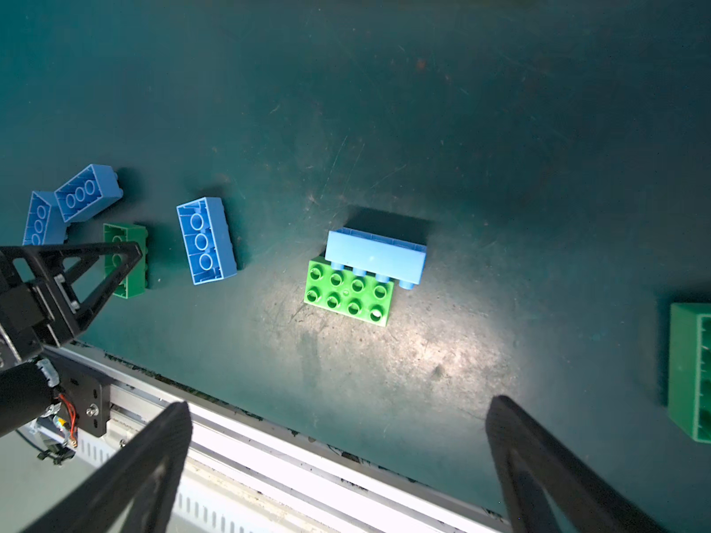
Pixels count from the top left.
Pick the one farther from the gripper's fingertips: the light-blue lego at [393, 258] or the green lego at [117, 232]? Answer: the green lego
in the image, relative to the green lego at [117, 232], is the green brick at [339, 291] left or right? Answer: right
